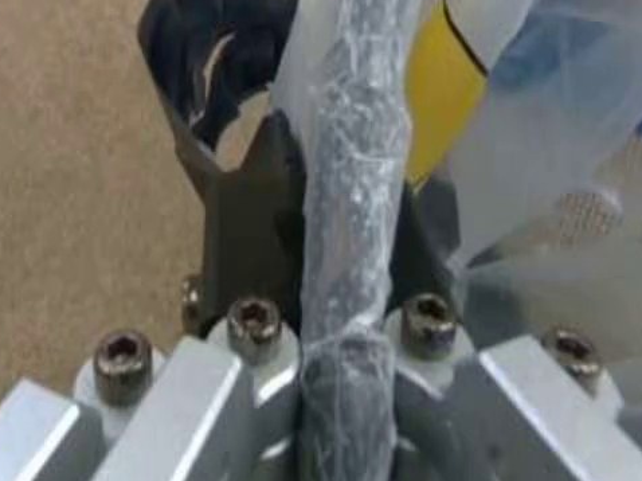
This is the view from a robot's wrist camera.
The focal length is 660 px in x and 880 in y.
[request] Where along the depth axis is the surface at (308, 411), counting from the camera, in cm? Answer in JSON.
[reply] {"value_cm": 10.1}
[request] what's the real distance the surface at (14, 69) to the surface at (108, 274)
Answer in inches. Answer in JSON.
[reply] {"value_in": 5.8}
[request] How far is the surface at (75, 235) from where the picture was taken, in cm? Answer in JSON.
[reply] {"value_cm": 44.0}
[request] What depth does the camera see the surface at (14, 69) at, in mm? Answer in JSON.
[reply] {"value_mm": 466}
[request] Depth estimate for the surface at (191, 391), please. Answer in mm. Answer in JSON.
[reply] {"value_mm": 85}
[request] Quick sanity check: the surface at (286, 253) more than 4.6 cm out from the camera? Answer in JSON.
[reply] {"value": true}
